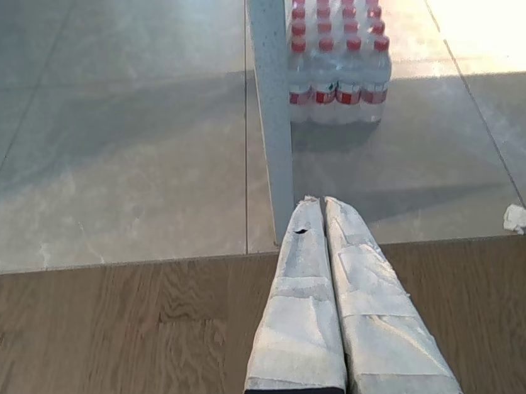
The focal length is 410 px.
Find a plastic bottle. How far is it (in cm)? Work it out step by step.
Pixel: (376, 73)
Edge pixels: (373, 121), (378, 36)
Span in pixels = sqrt((378 - 373)^2 + (121 - 36)^2) = 85 px
Actual span ≈ 20.7 cm
Distance = focal length * actual span / span in pixels = 410 * 20.7 / 85 = 99.8 cm
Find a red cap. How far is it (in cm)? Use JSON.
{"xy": [382, 41], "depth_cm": 91.8}
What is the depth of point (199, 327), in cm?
78.2
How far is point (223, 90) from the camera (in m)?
1.169
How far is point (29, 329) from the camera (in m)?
0.791
